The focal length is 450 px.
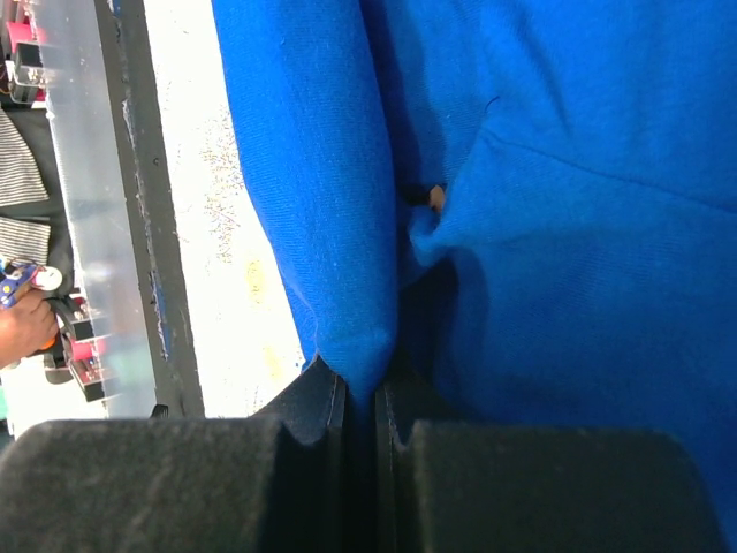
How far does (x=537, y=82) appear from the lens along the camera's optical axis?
88 millimetres

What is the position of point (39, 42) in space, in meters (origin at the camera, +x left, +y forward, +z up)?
(0.463, 0.630, 0.337)

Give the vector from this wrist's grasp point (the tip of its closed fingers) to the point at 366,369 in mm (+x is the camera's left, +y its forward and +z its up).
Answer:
(-1, -53, 0)

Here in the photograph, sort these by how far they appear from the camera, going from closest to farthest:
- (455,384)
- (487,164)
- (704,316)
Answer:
(704,316)
(487,164)
(455,384)

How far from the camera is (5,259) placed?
0.787m

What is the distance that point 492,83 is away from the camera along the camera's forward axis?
97mm

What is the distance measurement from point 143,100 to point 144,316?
195mm

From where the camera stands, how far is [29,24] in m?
0.675

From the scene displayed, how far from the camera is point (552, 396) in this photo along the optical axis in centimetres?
9.9

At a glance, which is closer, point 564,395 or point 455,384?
point 564,395

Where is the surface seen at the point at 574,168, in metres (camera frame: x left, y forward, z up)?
(-0.038, 0.084, 0.021)

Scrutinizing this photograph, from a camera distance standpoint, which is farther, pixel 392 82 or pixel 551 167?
pixel 392 82

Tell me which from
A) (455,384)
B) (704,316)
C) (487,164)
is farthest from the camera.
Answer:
(455,384)

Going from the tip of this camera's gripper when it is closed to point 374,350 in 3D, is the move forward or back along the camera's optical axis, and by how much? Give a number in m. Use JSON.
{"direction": "back", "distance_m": 0.052}

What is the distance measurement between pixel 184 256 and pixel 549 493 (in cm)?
30.3

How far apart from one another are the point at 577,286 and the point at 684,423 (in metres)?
0.030

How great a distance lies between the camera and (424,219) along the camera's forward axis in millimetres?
108

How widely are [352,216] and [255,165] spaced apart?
0.107 ft

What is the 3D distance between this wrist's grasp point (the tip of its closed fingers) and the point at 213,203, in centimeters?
14.3

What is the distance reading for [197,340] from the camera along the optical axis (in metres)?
0.312

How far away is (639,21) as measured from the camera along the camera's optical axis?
0.239ft

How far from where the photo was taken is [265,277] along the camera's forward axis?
0.215 metres

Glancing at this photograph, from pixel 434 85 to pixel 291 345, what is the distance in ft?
0.443

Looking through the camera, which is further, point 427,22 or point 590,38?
point 427,22

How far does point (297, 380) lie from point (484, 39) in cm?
8.4

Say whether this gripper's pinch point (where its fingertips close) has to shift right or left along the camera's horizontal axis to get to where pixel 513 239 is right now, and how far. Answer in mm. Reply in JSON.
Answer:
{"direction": "right", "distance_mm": 32}

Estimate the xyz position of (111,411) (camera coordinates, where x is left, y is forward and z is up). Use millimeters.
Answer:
(414, 719, -209)
